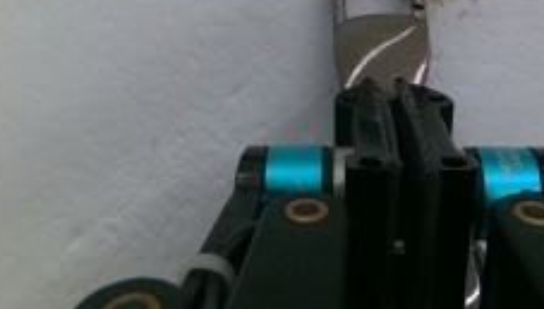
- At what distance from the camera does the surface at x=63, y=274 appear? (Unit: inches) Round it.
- 5 in.
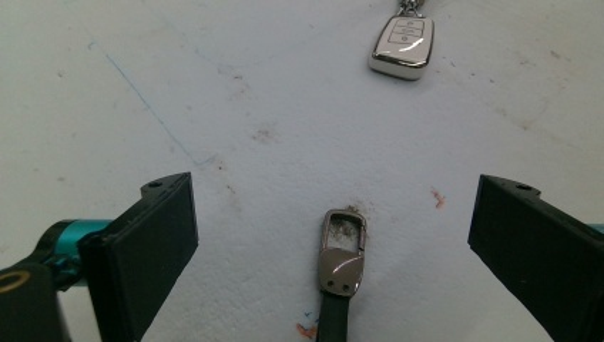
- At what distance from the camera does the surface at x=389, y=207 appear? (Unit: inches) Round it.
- 7 in.
